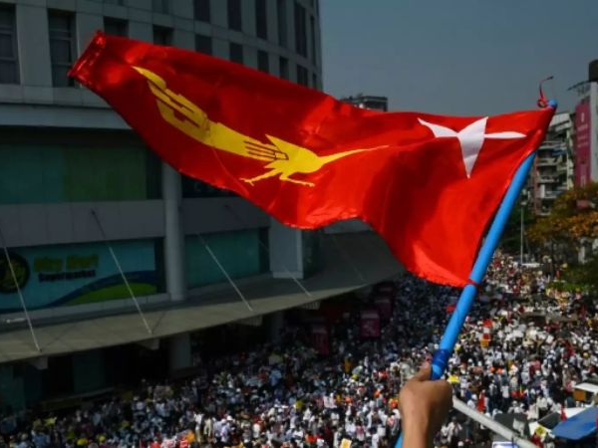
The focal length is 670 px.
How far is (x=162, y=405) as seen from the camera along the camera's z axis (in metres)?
20.7

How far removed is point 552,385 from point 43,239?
17921 mm

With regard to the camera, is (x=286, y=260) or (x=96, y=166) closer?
(x=96, y=166)

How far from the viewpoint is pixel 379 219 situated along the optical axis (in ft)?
21.6

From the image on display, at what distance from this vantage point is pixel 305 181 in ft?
23.2

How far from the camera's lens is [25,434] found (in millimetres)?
18783

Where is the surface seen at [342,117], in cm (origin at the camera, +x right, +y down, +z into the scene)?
(48, -117, 742)

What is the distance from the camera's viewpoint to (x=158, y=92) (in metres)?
7.17

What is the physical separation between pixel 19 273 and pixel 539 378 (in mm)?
18046

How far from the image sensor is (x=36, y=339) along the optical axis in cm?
2159

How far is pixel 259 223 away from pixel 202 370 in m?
8.43

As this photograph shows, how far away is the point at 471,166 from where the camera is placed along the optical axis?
6.93m

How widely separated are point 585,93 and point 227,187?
215 feet

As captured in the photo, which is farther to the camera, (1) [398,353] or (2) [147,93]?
(1) [398,353]

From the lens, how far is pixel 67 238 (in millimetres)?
24675

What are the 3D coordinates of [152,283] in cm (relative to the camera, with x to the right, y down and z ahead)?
(-578, 235, 2702)

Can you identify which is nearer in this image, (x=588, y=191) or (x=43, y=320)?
(x=43, y=320)

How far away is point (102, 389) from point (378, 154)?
21.4m

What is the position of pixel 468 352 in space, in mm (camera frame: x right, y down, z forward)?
(6210, 4717, 24341)

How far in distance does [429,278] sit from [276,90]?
9.17 feet

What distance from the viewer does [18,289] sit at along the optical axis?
23.0 m

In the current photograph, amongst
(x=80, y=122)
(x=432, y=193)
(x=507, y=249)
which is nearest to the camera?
(x=432, y=193)

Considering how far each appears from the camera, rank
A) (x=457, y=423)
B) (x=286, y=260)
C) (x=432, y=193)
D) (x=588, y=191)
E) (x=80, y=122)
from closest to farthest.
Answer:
1. (x=432, y=193)
2. (x=457, y=423)
3. (x=80, y=122)
4. (x=286, y=260)
5. (x=588, y=191)
